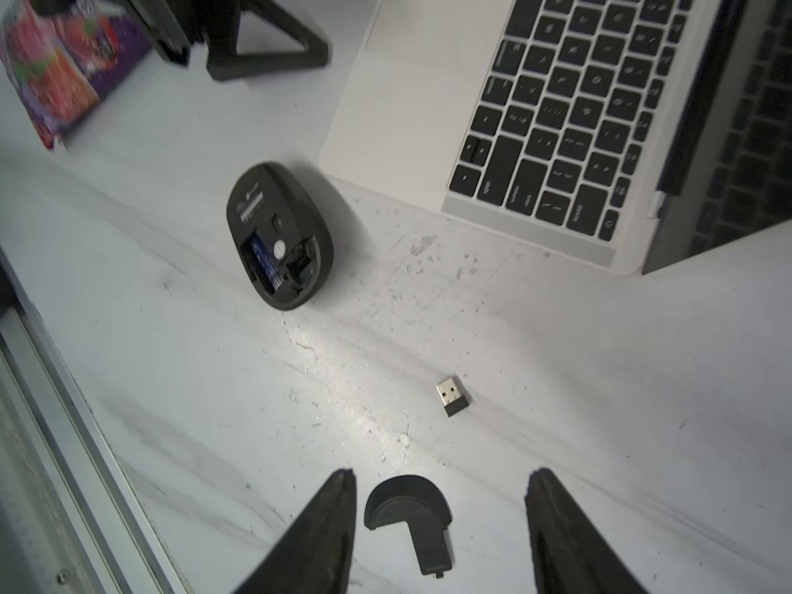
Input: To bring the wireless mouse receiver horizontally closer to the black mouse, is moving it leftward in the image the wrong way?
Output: no
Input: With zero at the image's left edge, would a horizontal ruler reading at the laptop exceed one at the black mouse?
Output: yes
